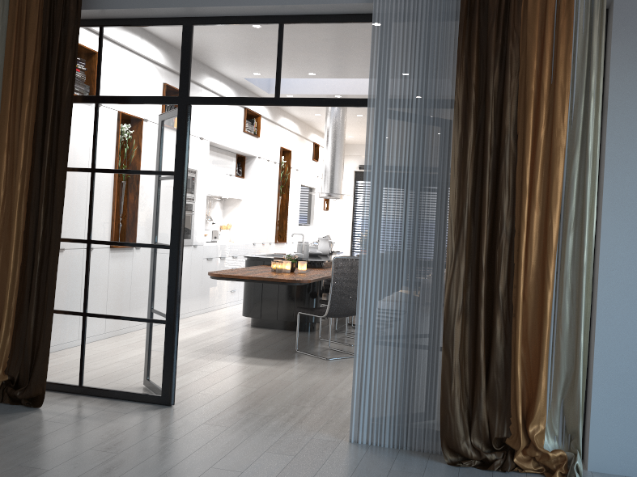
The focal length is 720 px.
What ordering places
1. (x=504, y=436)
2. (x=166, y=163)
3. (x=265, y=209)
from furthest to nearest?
(x=265, y=209), (x=166, y=163), (x=504, y=436)

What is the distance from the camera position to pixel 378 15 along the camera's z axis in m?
4.38

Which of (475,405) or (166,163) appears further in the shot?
(166,163)

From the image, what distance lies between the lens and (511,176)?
4.12m

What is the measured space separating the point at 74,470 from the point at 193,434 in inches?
34.1

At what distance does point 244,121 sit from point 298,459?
25.4 ft

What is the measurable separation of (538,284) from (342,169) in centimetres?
765

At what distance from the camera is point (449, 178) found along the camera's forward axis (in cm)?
425

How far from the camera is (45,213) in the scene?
4830 millimetres

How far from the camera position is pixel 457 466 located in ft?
13.3

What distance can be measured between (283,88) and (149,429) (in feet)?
7.71

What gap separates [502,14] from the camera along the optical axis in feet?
13.6

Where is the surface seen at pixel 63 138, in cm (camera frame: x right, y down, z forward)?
(-171, -67, 478)

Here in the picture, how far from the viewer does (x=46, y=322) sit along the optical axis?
186 inches

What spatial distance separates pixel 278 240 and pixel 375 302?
9.32 m

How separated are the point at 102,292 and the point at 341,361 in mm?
2703

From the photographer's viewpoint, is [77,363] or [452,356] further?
[77,363]

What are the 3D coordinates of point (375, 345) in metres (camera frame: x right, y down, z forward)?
(0.34, 0.65, 4.36)

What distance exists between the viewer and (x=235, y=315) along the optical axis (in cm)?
995

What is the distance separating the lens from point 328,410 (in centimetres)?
513

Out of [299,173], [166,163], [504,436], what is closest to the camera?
[504,436]

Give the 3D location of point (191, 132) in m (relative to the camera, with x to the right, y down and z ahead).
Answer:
(-1.64, -1.38, 9.25)

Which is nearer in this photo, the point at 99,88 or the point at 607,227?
the point at 607,227
